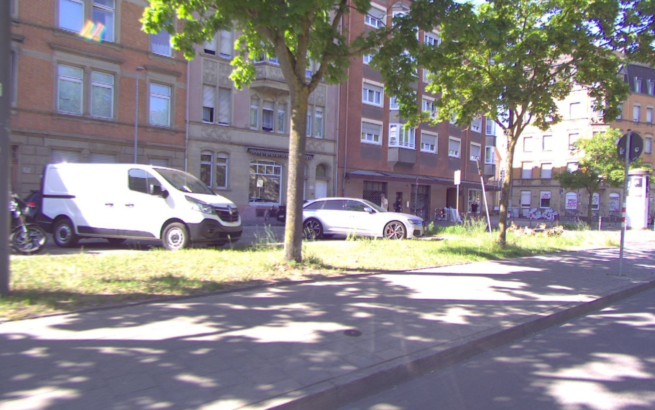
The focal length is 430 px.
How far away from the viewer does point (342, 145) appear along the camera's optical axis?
2932 centimetres

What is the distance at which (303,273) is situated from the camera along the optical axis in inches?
277

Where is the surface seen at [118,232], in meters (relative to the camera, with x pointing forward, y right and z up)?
(10.00, -4.78, -0.62)

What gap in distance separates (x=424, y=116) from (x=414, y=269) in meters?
5.51

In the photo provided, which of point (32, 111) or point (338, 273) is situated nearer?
point (338, 273)

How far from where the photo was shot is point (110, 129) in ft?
68.6

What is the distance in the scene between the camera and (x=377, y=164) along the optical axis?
31444mm

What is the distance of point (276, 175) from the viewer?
3045 cm

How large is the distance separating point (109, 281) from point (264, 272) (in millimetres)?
2181

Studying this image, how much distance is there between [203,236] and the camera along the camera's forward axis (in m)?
9.44

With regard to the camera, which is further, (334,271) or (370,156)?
(370,156)

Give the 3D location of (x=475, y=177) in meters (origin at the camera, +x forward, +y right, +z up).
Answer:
(40.28, 13.88, 2.42)

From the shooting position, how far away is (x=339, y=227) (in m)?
14.9

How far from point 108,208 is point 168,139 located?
13462mm

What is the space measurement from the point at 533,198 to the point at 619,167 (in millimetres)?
21842

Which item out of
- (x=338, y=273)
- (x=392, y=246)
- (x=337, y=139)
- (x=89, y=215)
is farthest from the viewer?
(x=337, y=139)

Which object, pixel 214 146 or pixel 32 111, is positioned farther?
pixel 214 146

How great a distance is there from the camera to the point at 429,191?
117 feet

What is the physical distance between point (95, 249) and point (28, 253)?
131 centimetres

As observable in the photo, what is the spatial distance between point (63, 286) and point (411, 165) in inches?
1182

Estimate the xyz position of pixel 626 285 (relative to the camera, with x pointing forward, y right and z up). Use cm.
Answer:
(779, 542, -140)

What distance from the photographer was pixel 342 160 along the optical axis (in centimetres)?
2933

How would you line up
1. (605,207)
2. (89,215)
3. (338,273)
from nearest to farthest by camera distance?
(338,273) < (89,215) < (605,207)
